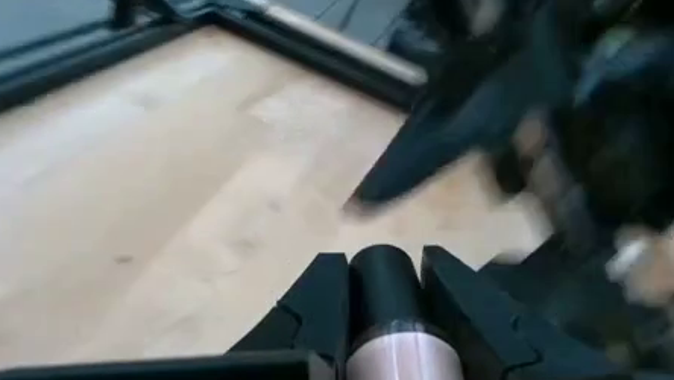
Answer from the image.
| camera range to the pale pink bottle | 69 mm. |
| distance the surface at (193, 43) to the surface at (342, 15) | 3144 mm. |
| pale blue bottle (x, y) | Can't see any pale blue bottle. |
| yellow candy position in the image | Not found. |
